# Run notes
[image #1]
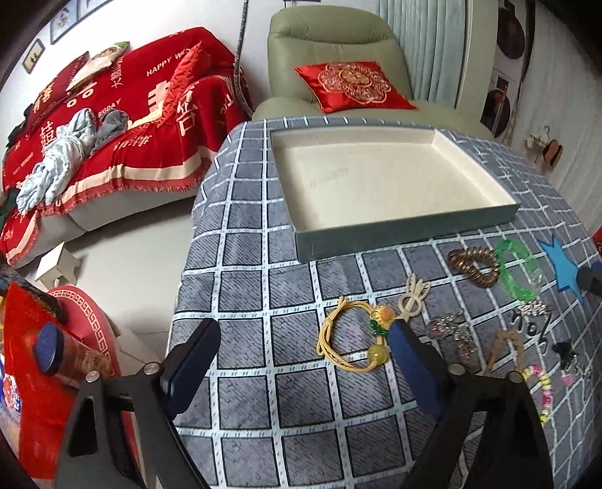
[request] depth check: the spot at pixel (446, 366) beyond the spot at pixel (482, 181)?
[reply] no
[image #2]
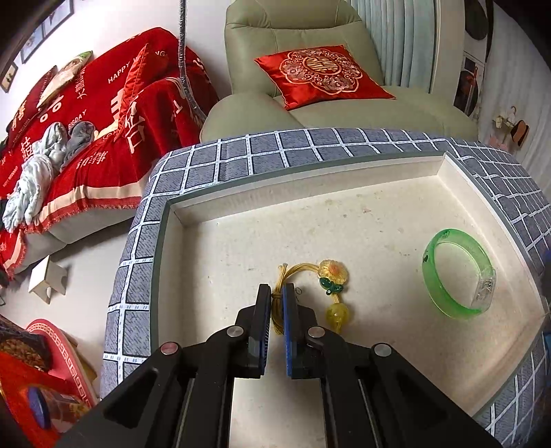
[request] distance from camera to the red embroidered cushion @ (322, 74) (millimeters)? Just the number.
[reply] 567
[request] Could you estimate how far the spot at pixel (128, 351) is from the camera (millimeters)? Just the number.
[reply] 112
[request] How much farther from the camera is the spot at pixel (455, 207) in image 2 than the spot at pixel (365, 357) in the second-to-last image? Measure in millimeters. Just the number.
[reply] 25
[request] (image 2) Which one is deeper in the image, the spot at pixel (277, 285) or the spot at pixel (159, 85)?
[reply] spot at pixel (159, 85)
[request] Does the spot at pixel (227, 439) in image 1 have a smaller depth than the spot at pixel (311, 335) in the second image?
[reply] no
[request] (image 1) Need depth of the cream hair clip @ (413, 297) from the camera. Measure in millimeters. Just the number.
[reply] 161
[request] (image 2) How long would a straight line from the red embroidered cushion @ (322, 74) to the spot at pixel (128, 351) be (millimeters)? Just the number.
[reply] 829
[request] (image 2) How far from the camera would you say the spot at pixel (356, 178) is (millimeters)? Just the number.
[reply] 178
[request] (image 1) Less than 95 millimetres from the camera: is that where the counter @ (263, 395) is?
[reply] no
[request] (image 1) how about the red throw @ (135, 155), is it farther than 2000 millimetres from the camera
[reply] no
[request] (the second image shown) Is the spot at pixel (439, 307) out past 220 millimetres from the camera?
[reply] no
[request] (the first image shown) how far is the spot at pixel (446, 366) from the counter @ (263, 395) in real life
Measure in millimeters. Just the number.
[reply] 110
